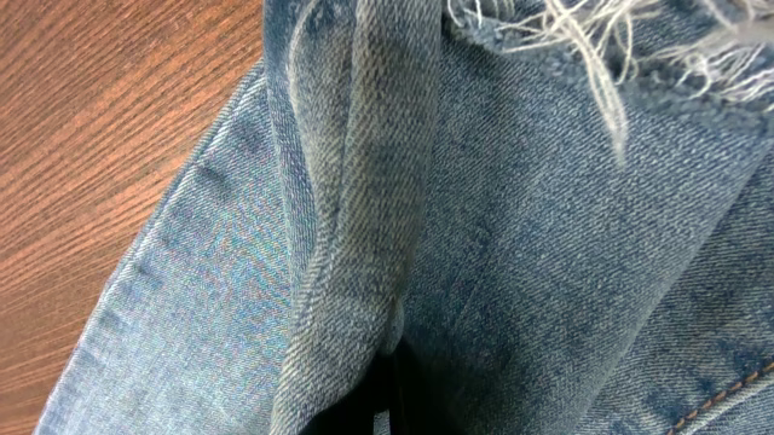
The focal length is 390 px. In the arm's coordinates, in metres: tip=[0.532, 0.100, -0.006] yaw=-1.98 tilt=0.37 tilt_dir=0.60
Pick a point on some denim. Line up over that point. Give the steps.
Denim: pixel (406, 203)
Going straight down, the gripper lands at: (391, 345)
Error right in the picture ~ 0.004 m
Error up in the picture ~ 0.038 m
Picture right, in the arm's axes = (cos(yaw), sin(yaw)) = (cos(-1.98), sin(-1.98)) = (-0.398, -0.917)
Picture up, in the arm's axes = (-sin(yaw), cos(yaw)) = (0.917, -0.398)
Move = error right * picture right + error up * picture up = 0.004 * (-0.398, -0.917) + 0.038 * (0.917, -0.398) = (0.033, -0.019) m
New position = tip + move = (0.532, 0.100) + (0.033, -0.019) = (0.565, 0.081) m
Distance to move = sqrt(0.033**2 + (-0.019)**2) = 0.038 m
Already lined up (within 0.02 m)? 0.038 >= 0.02, so no
